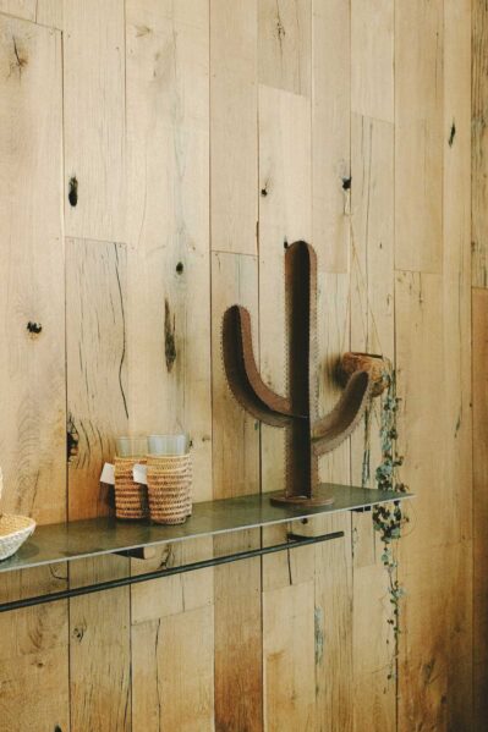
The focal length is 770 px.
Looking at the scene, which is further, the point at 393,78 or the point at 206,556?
the point at 393,78

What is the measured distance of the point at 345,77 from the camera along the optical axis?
1.89 m

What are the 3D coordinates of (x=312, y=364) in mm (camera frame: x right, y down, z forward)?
(138, -2, 1554)

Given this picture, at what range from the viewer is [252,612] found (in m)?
1.69

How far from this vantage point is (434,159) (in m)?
2.10

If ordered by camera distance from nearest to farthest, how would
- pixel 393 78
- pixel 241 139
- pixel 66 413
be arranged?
pixel 66 413, pixel 241 139, pixel 393 78

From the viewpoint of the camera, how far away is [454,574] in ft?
7.16

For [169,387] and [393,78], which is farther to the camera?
[393,78]

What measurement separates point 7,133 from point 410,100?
3.77ft

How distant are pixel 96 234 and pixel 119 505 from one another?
503 mm

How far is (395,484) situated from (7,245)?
45.4 inches

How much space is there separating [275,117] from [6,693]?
1.29 m

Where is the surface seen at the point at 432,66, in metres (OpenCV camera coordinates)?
(0.51, -0.81, 2.10)

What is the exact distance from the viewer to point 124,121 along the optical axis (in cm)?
148

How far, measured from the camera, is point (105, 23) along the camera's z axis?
4.79 feet

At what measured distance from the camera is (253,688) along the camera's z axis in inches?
66.4

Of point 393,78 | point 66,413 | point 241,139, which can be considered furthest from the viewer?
point 393,78

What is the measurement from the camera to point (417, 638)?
6.80 feet

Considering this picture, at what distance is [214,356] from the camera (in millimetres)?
1622

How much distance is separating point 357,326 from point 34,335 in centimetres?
85

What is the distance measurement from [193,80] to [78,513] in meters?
0.90

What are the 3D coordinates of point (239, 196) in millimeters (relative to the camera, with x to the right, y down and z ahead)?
(-11, -367, 1668)

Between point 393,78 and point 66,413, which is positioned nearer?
point 66,413
